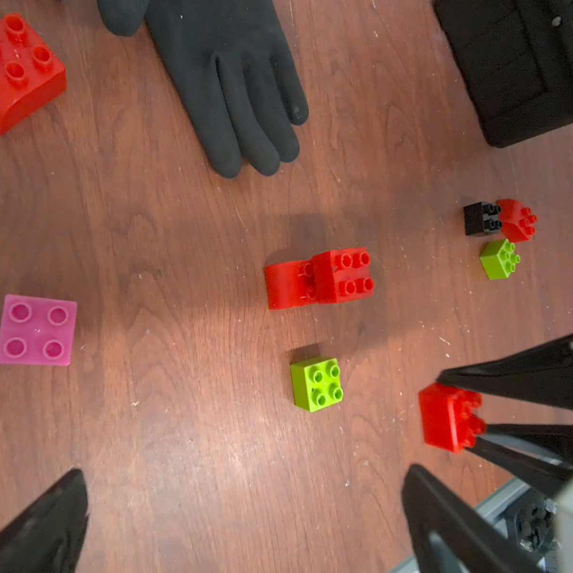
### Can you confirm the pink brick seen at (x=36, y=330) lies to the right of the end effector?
No

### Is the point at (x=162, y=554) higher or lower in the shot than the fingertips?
Lower

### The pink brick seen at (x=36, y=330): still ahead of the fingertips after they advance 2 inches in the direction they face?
Yes

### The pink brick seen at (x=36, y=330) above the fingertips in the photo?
Yes

